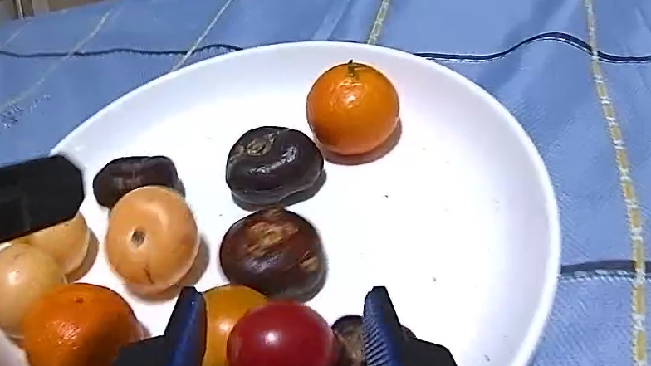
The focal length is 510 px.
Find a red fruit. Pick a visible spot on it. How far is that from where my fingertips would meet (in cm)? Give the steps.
Where the fingertips would meet: pixel (290, 313), depth: about 12.9 cm
Red fruit: pixel (281, 351), depth: about 13.0 cm
Forward = object depth - fingertip depth = 13.0 - 12.9 = 0.1 cm
Right of the fingertips: about -0.2 cm
Down from the fingertips: about 1.1 cm
Total distance = sqrt(forward^2 + right^2 + down^2) = sqrt(0.1^2 + (-0.2)^2 + 1.1^2) = 1.1 cm
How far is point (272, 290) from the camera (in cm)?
18.7
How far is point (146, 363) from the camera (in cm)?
9.0
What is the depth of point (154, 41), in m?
0.431
